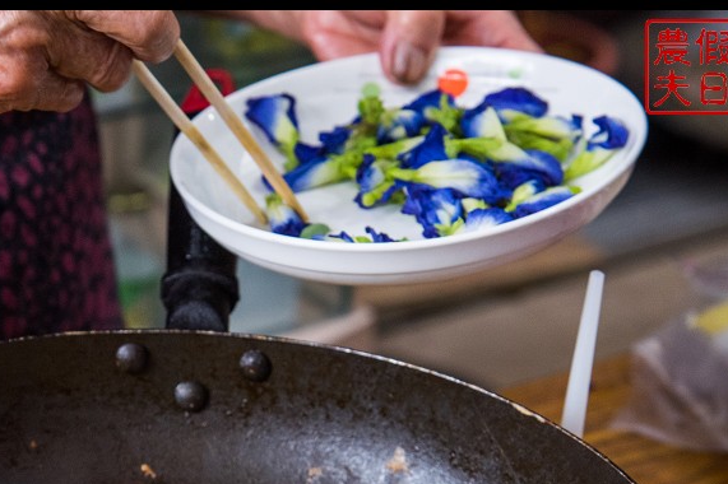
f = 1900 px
the white plate at [337, 201] size along longest axis	7.2 inches.
range to the wooden chopsticks at [230, 124]	28.4 inches.
